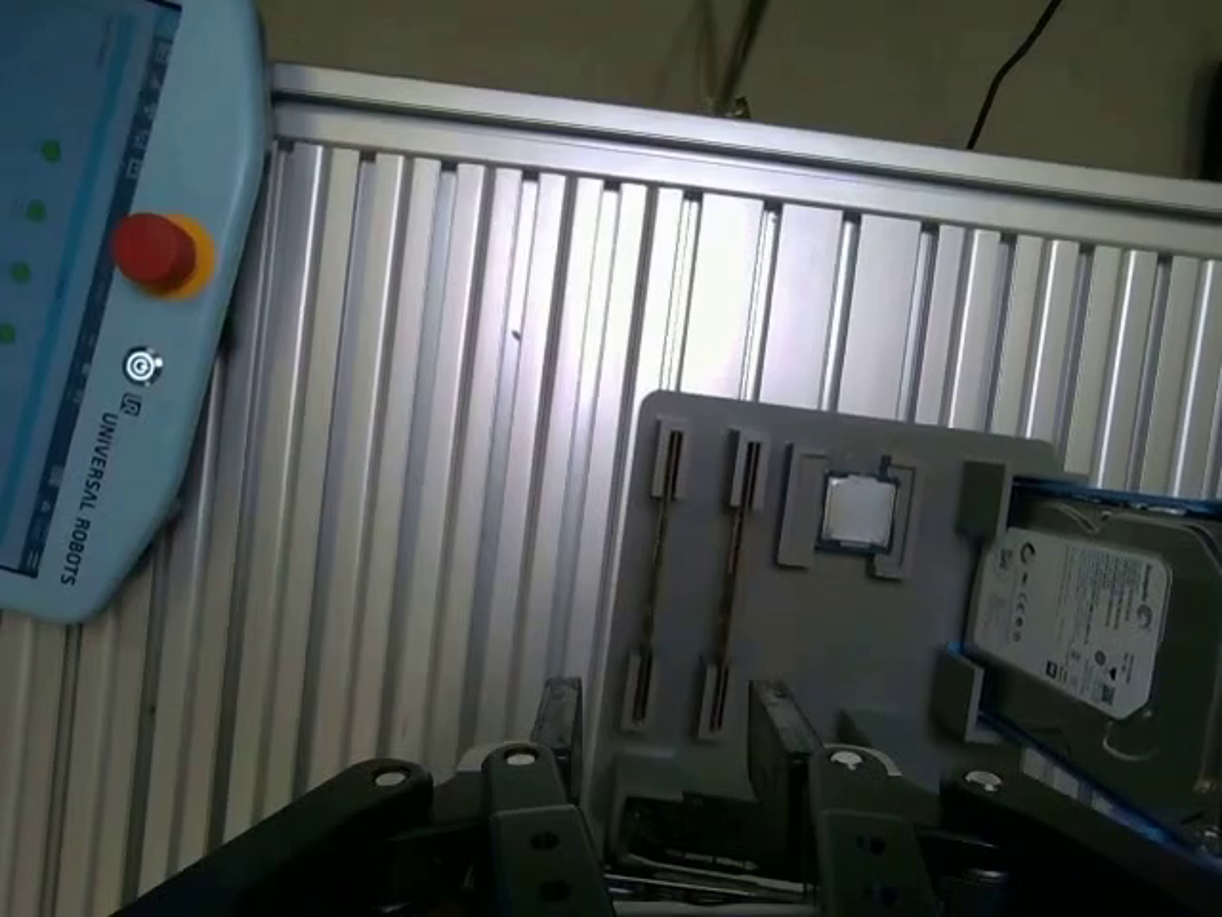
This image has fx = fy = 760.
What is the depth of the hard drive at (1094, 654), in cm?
27.9
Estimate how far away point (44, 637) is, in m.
0.370
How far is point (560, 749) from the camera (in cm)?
11.5
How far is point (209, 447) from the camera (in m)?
0.367
